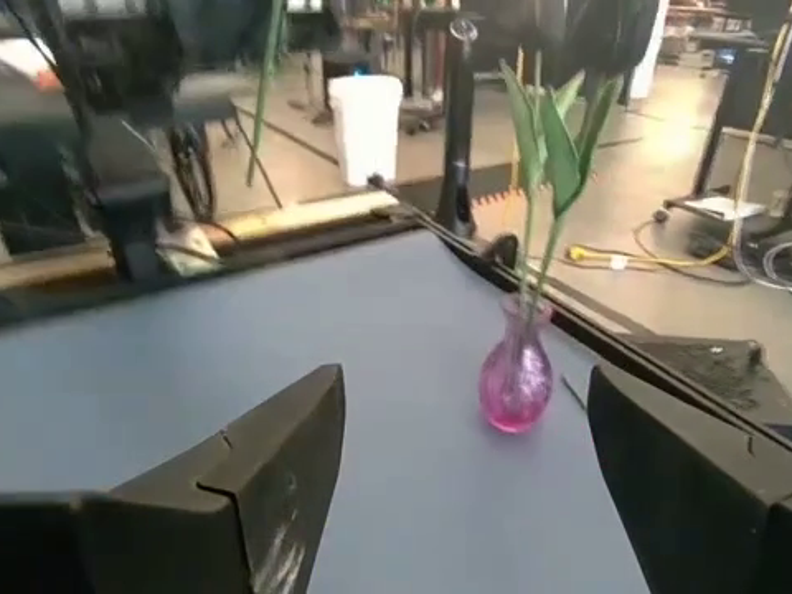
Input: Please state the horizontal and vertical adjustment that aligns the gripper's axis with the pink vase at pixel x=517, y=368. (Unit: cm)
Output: Move the gripper 6.4 cm to the right and 13.8 cm down.
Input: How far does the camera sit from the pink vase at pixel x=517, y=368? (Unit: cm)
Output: Estimated at 41.1 cm.
